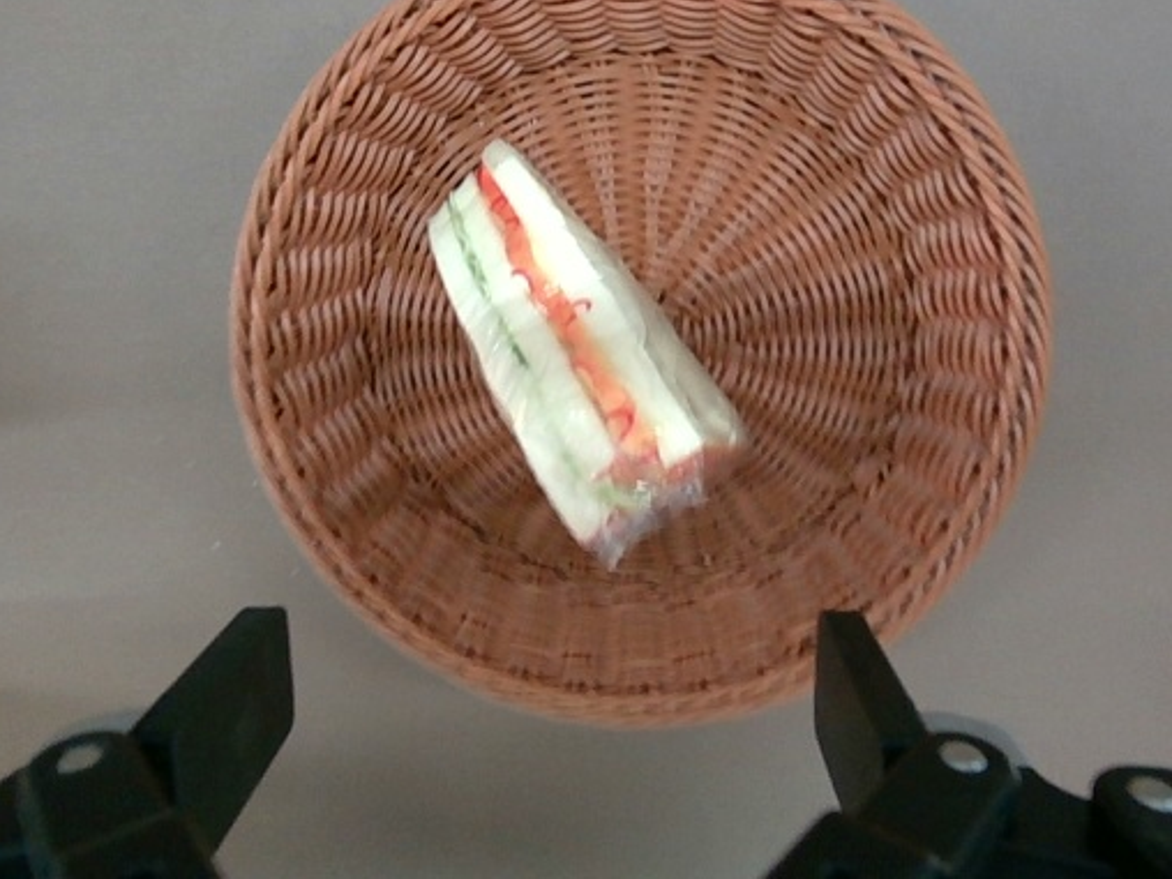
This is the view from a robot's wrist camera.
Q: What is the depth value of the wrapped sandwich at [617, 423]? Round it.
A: Approx. 25 centimetres
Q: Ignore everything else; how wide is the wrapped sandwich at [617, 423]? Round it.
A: Approx. 6 centimetres
